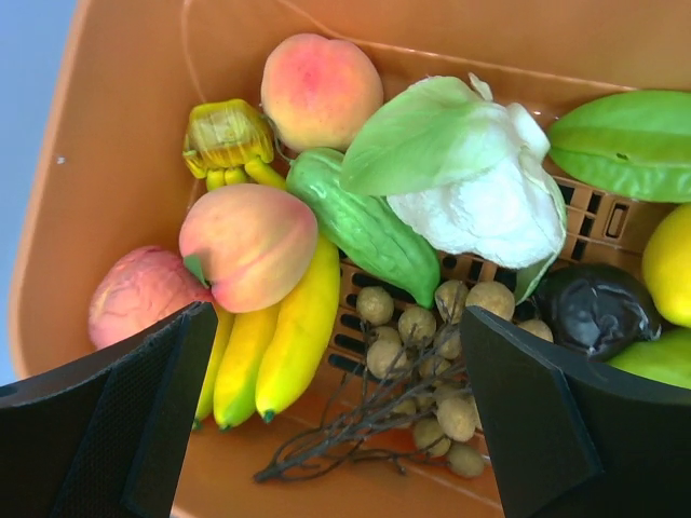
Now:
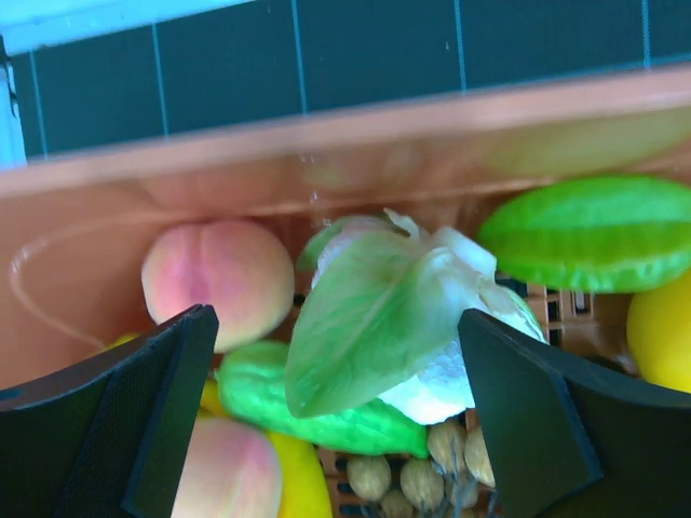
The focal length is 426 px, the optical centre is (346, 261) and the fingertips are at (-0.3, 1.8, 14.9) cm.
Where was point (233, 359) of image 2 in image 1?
[314, 150]
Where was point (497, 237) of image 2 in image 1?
[564, 130]
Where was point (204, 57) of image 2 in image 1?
out of view
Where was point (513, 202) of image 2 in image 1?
[592, 102]
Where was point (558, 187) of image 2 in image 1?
[638, 93]
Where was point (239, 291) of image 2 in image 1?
[340, 92]
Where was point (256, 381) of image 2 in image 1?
[325, 168]
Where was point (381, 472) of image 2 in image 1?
[387, 303]
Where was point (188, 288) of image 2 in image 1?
[303, 72]
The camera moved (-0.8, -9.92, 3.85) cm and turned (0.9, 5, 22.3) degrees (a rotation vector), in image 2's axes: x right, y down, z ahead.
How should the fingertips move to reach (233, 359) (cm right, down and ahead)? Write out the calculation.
Match in image 1: (314, 150)
Lens distortion: small
Corrected for the turn = (314, 150) rotated by (-0.9, -5, -22.3) degrees = (238, 183)
Disparity in y = 183 − 359 = -176 px
Pixels from centre = 183 − 261 = -78 px
Depth = (focal length × move down − pixels from centre × move ahead) ÷ disparity = (426 × (-9.92) − (-78) × 3.85) ÷ (-176) = (-4225.92 − (-300.3)) ÷ (-176) = -3925.62 ÷ (-176) = 22.3 cm
Right of the camera = (x − centre x) × depth ÷ focal length = (233 − 346) × 22.3 ÷ 426 = -5.9 cm
Down from the camera = (y − centre y) × depth ÷ focal length = (359 − 261) × 22.3 ÷ 426 = 5.1 cm
Offset = (right, down, depth) − fingertips = (-5.9, 5.1, 22.3) − (-0.3, 1.8, 14.9) = (-5.6, 3.3, 7.4) cm
Is that point where the fingertips would close? no
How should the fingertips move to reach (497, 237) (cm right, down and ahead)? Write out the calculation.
Match in image 1: (564, 130)
Lens distortion: small
Corrected for the turn = (564, 130) rotated by (-0.9, -5, -22.3) degrees = (458, 78)
Disparity in y = 78 − 237 = -159 px
Pixels from centre = 78 − 261 = -183 px
Depth = (focal length × move down − pixels from centre × move ahead) ÷ disparity = (426 × (-9.92) − (-183) × 3.85) ÷ (-159) = (-4225.92 − (-704.55)) ÷ (-159) = -3521.37 ÷ (-159) = 22.1 cm
Right of the camera = (x − centre x) × depth ÷ focal length = (497 − 346) × 22.1 ÷ 426 = 7.8 cm
Down from the camera = (y − centre y) × depth ÷ focal length = (237 − 261) × 22.1 ÷ 426 = -1.2 cm
Offset = (right, down, depth) − fingertips = (7.8, -1.2, 22.1) − (-0.3, 1.8, 14.9) = (8.1, -3.0, 7.2) cm
Is that point where the fingertips would close? no
